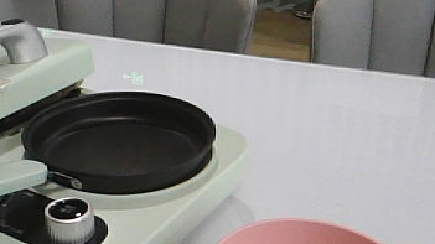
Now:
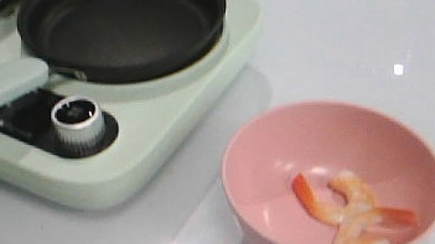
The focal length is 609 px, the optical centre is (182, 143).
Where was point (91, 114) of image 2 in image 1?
[83, 212]
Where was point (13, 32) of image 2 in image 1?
[16, 146]
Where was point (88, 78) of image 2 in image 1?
[83, 187]
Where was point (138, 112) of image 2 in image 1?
[127, 217]
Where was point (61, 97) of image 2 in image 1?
[56, 199]
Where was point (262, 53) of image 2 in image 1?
[248, 187]
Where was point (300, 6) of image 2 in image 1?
[285, 151]
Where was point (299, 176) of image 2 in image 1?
out of view
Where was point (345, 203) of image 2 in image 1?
out of view
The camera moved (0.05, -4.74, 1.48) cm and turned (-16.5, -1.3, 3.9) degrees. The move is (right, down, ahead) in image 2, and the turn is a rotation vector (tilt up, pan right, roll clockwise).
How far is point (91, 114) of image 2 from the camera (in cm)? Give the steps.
Same point in image 1: (83, 212)
Lens distortion: small
Corrected for the turn = (83, 212) rotated by (16.5, 1.3, -3.9) degrees = (95, 42)
Shift in y = 42 - 114 = -72 px
Pixels from centre = 42 - 143 = -101 px
Depth = (focal length · move down - pixels from centre · move ahead) / shift = (609 · (-4.74) - (-101) · 1.48) / (-72) = (-2886.66 - (-149.48)) / (-72) = -2737.18 / (-72) = 38.0 cm
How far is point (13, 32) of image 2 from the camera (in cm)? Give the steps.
Same point in image 1: (16, 146)
Lens distortion: small
Corrected for the turn = (16, 146) rotated by (16.5, 1.3, -3.9) degrees = (19, -22)
Shift in y = -22 - 32 = -54 px
Pixels from centre = -22 - 143 = -165 px
Depth = (focal length · move down - pixels from centre · move ahead) / shift = (609 · (-4.74) - (-165) · 1.48) / (-54) = (-2886.66 - (-244.2)) / (-54) = -2642.46 / (-54) = 48.9 cm
